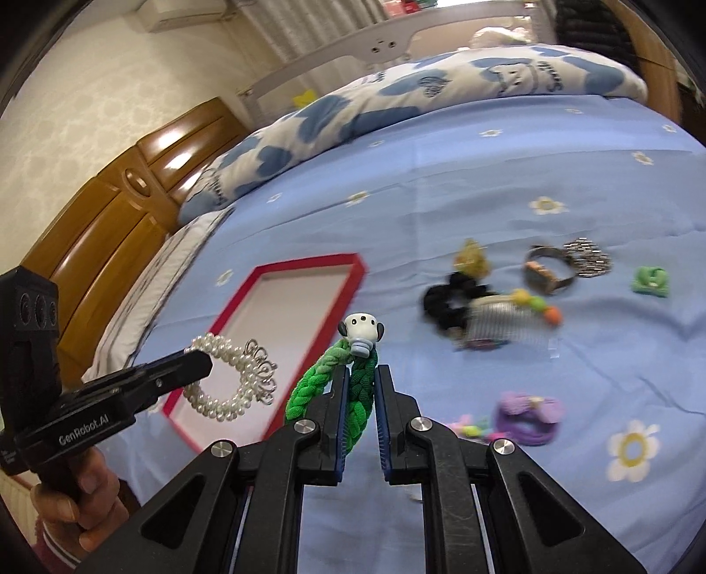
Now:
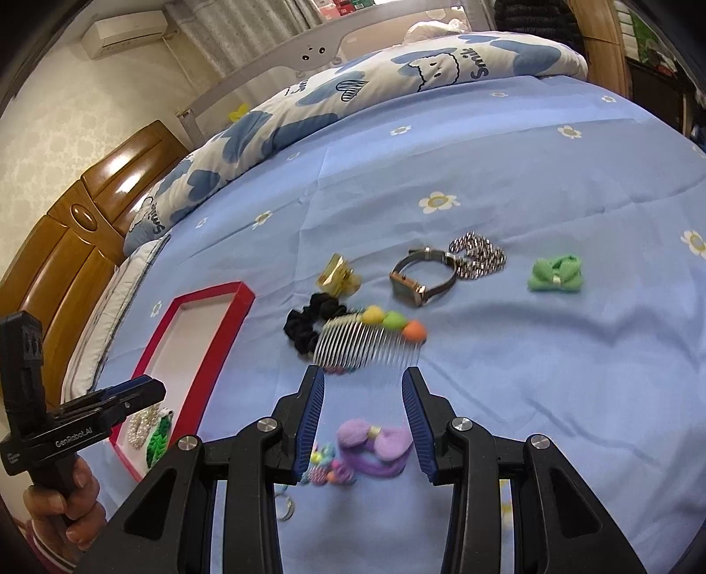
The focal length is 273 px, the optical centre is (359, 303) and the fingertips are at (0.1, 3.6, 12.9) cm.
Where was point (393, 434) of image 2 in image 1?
[553, 403]
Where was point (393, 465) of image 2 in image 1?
[549, 432]
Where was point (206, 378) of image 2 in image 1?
[318, 350]
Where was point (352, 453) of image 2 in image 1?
[511, 422]
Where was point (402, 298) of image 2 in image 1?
[534, 286]
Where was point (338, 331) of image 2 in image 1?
[489, 309]
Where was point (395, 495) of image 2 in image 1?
[550, 460]
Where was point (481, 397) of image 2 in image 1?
[609, 373]
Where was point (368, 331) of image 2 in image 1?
[515, 311]
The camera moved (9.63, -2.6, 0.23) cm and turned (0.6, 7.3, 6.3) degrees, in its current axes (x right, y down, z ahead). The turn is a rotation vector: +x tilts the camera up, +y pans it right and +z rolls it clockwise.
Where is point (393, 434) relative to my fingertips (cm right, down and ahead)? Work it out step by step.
Match in image 1: (553, 403)
Lens distortion: too large to triangulate
Estimated depth: about 15.4 cm
Right of the camera: about 2.2 cm
Down from the camera: about 8.1 cm
Offset = (right, down, depth) - fingertips = (2.2, 8.1, 15.4) - (0.1, 3.6, 12.9) = (2.1, 4.5, 2.5) cm
Between the fingers? no
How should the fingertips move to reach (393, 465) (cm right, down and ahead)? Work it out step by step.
Match in image 1: (549, 432)
Lens distortion: too large to triangulate
Estimated depth: about 14.6 cm
Right of the camera: about 2.1 cm
Down from the camera: about 10.0 cm
Offset = (right, down, depth) - fingertips = (2.1, 10.0, 14.6) - (0.1, 3.6, 12.9) = (2.0, 6.4, 1.7) cm
Between the fingers? no
